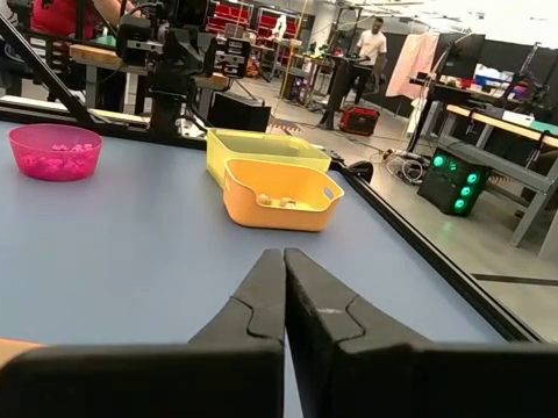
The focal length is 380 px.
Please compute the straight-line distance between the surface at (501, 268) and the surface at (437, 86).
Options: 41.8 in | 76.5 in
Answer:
76.5 in
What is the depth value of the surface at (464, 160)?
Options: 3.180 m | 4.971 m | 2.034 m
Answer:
3.180 m
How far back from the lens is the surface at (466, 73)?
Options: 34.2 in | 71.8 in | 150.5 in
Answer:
150.5 in
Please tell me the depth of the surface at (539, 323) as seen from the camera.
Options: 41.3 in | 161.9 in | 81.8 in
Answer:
81.8 in
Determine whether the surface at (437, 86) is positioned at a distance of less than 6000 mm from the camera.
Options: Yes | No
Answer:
Yes
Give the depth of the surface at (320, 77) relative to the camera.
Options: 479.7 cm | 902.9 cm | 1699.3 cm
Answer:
479.7 cm
